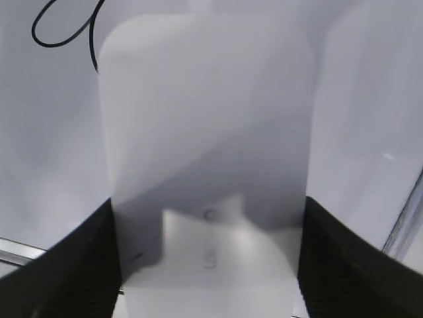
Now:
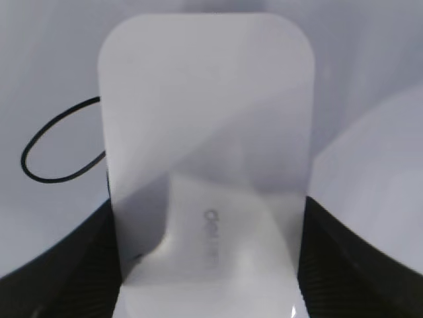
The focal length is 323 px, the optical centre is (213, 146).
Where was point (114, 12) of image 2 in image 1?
out of view
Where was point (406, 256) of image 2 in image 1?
[318, 117]
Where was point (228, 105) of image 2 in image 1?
out of view
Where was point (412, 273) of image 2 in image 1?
on the gripper
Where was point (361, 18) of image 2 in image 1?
out of view
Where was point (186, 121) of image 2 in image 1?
out of view
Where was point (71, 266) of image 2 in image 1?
on the gripper
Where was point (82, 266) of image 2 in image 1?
on the gripper
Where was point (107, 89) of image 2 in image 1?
moved
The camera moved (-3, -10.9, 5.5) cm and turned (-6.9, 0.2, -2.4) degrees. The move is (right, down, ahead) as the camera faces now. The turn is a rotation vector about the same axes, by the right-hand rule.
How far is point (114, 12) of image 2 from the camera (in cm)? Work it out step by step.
Match in image 1: out of view, so can't triangulate
Estimated depth ≈ 13.8 cm
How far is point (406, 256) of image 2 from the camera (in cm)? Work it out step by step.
Match in image 1: (318, 117)
Lens distortion: small
Corrected for the turn = (318, 117) rotated by (6.9, -0.2, 2.4) degrees = (321, 82)
Disparity in y = 82 - 256 = -174 px
Pixels from centre = 82 - 146 = -64 px
Depth = (focal length * move down - pixels from centre * move ahead) / disparity = (323 * (-10.9) - (-64) * 5.5) / (-174) = (-3520.7 - (-352)) / (-174) = -3168.7 / (-174) = 18.2 cm
